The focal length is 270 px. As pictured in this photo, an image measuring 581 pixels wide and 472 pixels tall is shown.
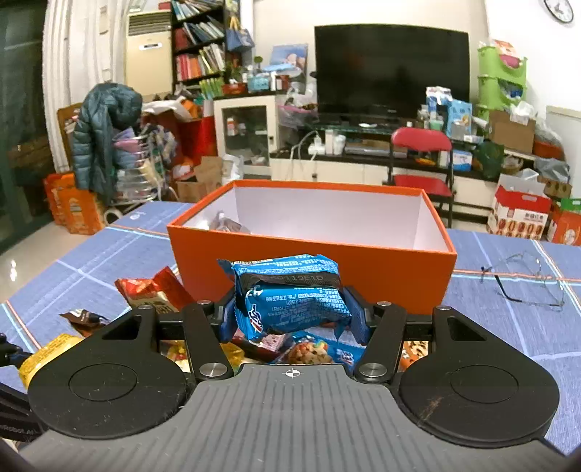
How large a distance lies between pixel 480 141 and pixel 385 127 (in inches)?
22.81

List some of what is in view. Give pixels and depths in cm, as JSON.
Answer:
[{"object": "blue packet", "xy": [291, 294], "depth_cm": 11.6}, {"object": "open orange box", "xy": [387, 275], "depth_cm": 22.4}, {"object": "red chair", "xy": [422, 139], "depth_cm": 114.4}]

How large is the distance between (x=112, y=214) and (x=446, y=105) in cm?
207.0

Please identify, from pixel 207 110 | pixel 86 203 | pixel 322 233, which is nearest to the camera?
pixel 322 233

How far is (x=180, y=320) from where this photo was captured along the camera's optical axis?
86 millimetres

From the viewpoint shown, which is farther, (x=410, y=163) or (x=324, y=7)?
(x=324, y=7)

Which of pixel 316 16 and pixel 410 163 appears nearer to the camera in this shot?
pixel 410 163

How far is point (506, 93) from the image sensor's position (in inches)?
47.43

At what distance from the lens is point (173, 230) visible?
0.863ft

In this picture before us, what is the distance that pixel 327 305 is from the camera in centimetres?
11.4

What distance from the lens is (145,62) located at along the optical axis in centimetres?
178.5

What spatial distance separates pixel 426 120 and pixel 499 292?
1312 millimetres

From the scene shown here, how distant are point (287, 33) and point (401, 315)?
2369 millimetres

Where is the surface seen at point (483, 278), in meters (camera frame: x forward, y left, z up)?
(0.321, -0.271, -0.073)

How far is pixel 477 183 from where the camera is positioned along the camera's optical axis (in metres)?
1.23

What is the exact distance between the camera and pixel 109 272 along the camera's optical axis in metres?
0.36

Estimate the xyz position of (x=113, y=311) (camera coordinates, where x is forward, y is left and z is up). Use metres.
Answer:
(0.283, 0.242, -0.110)

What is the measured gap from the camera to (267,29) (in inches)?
72.09
